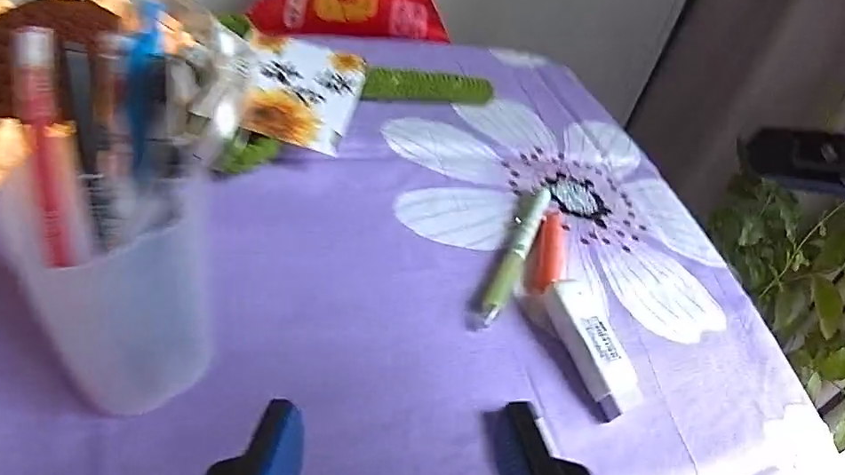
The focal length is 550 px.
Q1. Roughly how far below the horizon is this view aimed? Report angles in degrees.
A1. 43

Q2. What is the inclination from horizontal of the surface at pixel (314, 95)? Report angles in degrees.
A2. 8

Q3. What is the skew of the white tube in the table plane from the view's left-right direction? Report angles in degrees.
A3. 67

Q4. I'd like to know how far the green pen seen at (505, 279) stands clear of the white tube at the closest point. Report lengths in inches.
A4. 0.7

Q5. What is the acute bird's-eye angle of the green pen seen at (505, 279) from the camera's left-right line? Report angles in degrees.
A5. 67

